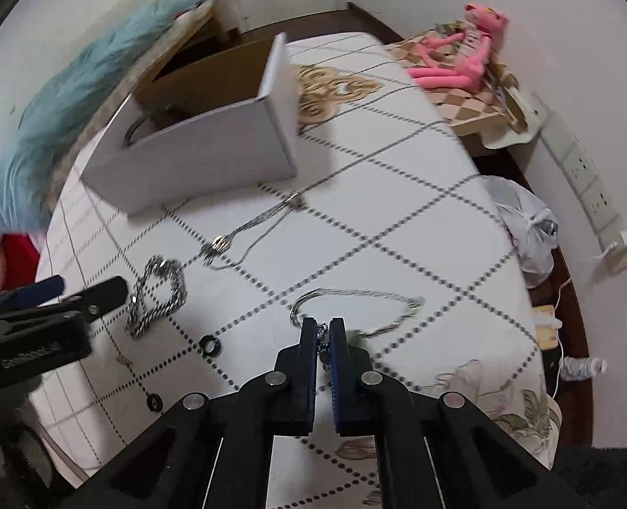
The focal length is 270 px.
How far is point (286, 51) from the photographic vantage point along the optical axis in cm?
17.5

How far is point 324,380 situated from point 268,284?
64 millimetres

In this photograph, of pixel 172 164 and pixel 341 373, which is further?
pixel 172 164

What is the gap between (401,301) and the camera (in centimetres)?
13.5

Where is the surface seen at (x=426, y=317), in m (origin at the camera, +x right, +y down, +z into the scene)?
(0.059, 0.033, 0.128)

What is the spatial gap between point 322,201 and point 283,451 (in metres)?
0.153

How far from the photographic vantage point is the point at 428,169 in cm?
16.4

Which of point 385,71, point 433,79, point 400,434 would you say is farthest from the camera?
point 433,79

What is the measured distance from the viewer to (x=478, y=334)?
0.384ft

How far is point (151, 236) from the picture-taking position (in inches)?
7.59

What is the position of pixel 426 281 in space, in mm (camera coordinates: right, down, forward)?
(62, 15, 135)

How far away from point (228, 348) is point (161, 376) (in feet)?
0.193

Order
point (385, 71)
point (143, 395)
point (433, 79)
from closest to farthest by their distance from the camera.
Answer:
point (143, 395), point (385, 71), point (433, 79)

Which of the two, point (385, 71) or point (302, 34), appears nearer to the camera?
point (385, 71)

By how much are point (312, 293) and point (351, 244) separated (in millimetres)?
36

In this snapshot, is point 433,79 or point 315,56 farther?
point 433,79

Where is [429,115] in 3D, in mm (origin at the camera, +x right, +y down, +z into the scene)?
(96, -118, 186)

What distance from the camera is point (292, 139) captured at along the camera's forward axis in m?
0.178

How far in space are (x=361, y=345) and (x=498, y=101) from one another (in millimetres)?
723

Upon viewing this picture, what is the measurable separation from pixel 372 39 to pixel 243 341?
388mm

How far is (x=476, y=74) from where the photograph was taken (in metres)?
0.399

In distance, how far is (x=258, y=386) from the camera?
0.068 m

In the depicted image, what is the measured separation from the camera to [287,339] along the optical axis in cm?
13.9
